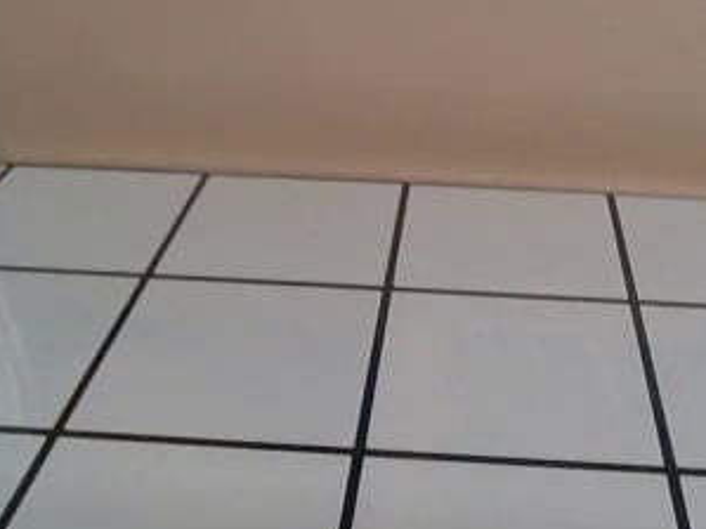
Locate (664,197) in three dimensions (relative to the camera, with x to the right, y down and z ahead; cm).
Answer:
(16.4, -3.5, 48.7)

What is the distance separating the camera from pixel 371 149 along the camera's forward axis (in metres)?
0.502

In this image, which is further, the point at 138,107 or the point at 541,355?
the point at 138,107

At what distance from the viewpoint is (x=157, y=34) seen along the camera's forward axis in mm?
490

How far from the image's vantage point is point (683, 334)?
0.351 m

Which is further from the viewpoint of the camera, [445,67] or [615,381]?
[445,67]

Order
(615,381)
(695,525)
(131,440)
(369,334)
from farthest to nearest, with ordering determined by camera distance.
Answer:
(369,334), (615,381), (131,440), (695,525)

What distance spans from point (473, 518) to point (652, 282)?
0.530 feet

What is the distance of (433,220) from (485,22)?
104 mm

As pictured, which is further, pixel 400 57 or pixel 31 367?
pixel 400 57

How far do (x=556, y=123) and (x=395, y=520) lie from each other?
27.3cm

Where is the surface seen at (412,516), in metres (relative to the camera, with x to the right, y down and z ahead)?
(0.018, 0.075, 0.271)

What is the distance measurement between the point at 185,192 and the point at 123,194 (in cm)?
2.9

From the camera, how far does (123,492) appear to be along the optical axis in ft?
0.932

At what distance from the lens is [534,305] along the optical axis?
37.0 cm

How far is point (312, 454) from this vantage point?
29.7 centimetres

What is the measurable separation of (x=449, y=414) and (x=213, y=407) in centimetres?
8.0

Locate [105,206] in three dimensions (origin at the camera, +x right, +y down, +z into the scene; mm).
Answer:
(-115, -26, 451)

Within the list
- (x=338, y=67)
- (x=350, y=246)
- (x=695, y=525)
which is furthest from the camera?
(x=338, y=67)

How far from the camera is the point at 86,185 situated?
47.2 cm

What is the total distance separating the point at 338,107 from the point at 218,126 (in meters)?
0.066

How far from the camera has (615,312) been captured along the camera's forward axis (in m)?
0.364

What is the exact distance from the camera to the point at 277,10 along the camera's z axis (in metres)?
0.476
